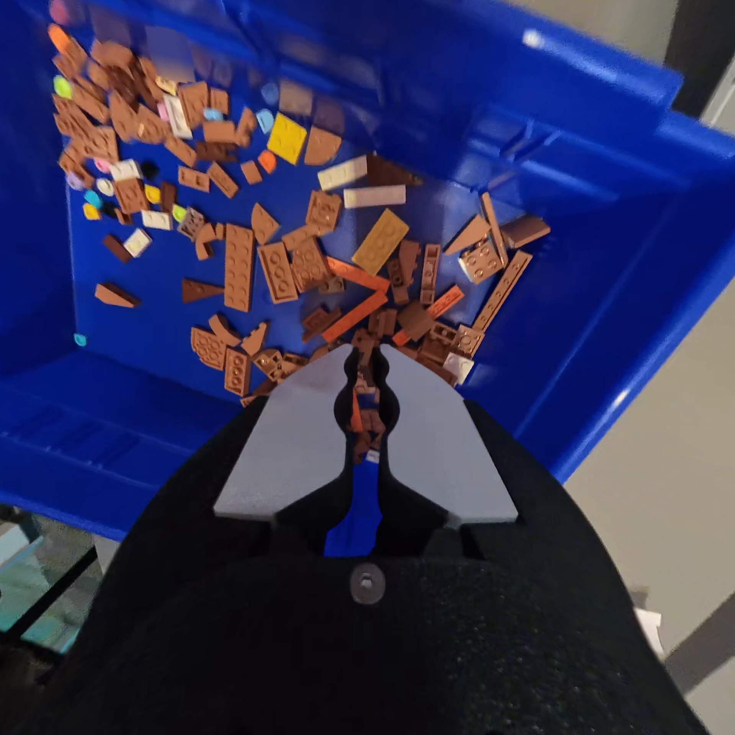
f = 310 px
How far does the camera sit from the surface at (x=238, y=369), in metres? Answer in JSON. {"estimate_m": 0.21}
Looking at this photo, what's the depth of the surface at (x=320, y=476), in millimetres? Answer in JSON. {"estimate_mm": 71}
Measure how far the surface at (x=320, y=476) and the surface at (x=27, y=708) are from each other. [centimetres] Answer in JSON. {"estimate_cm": 25}
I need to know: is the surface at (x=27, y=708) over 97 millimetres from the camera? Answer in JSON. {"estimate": true}
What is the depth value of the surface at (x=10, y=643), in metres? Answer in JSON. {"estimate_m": 0.54}
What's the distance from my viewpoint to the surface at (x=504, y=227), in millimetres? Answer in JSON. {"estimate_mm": 159}
